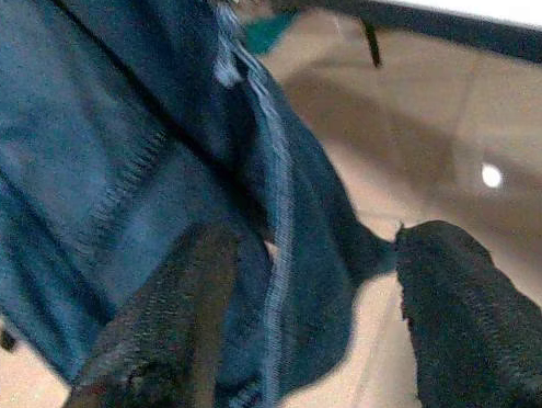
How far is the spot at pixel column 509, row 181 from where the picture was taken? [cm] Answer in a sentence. The spot at pixel column 509, row 181 has a depth from the camera of 90.5 centimetres.
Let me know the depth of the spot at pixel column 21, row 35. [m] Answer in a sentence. From where the picture was taken, the spot at pixel column 21, row 35 is about 0.172 metres away.
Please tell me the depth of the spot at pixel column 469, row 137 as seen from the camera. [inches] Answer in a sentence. From where the picture was taken, the spot at pixel column 469, row 137 is about 40.3 inches away.
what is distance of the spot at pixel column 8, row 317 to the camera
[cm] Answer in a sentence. The distance between the lens and the spot at pixel column 8, row 317 is 16.3 centimetres.
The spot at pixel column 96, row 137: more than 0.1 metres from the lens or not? Yes
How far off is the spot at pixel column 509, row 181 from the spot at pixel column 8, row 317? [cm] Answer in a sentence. Going straight from the spot at pixel column 8, row 317 to the spot at pixel column 509, row 181 covers 95.9 centimetres.
